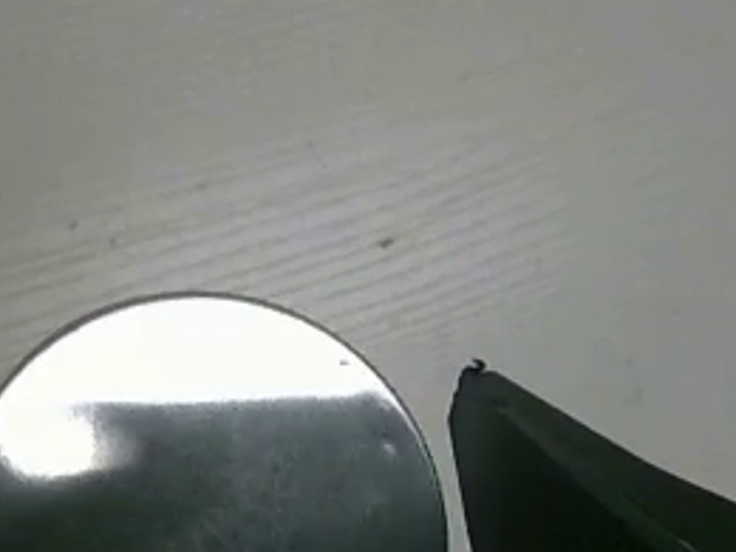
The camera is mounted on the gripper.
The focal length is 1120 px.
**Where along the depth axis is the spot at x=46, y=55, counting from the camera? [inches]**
10.9 in

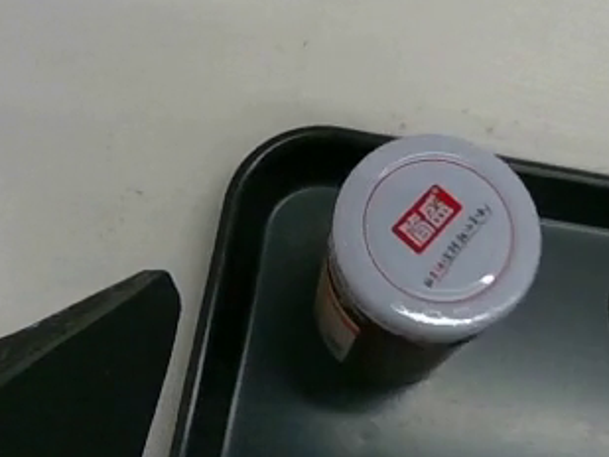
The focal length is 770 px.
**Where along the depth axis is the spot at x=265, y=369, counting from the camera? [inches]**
11.7 in

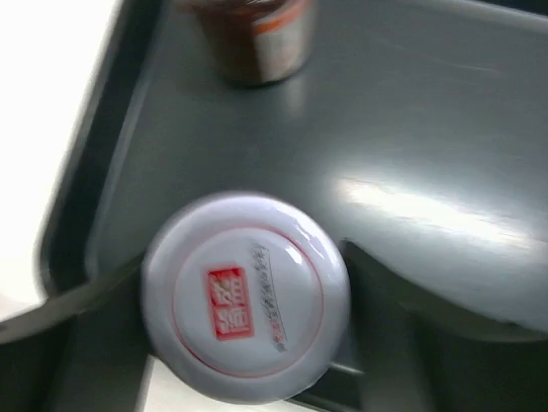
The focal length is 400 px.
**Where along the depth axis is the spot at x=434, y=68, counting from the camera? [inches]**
8.5 in

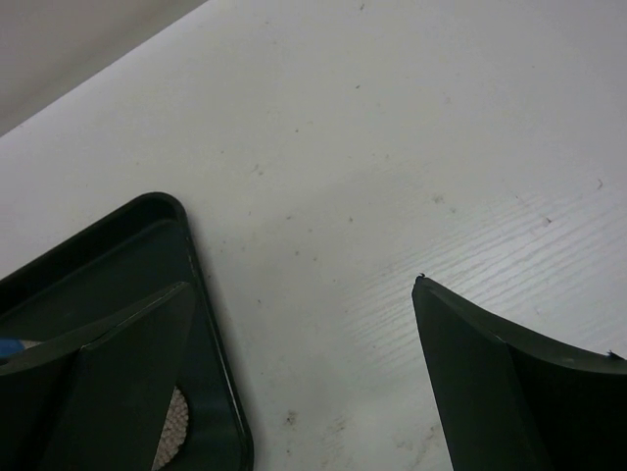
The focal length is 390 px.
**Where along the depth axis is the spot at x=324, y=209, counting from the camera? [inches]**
11.2 in

